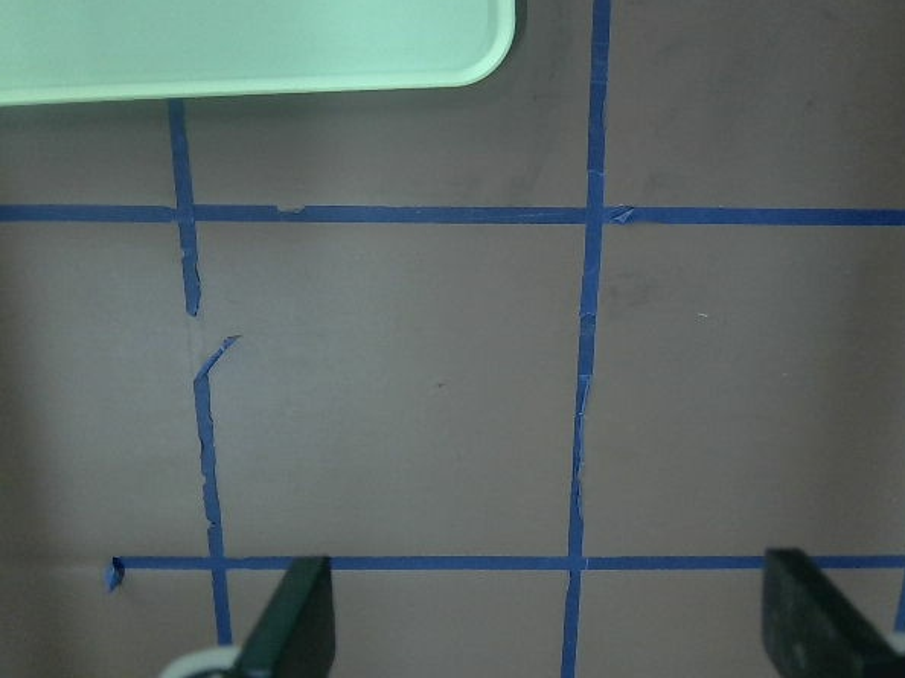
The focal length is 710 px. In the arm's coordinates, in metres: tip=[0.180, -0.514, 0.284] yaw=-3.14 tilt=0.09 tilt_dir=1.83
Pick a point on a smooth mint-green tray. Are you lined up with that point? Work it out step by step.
Smooth mint-green tray: at (99, 22)
Going straight down, the gripper lands at: (503, 322)
Offset right in the image ≈ -0.220 m
Offset up in the image ≈ 0.178 m
Image right, in the arm's axes = (cos(yaw), sin(yaw)) = (cos(-3.14), sin(-3.14)) = (-1.000, -0.002)
Image up, in the arm's axes = (-sin(yaw), cos(yaw)) = (0.002, -1.000)
Move = offset right · image right + offset up · image up = -0.220 · (-1.000, -0.002) + 0.178 · (0.002, -1.000) = (0.220, -0.178) m
Goal = tip + move = (0.180, -0.514) + (0.220, -0.178) = (0.400, -0.692) m
Distance to move = √(0.220² + (-0.178)²) = 0.283 m
Lined up (within 0.02 m)? 0.283 ≥ 0.02, so no
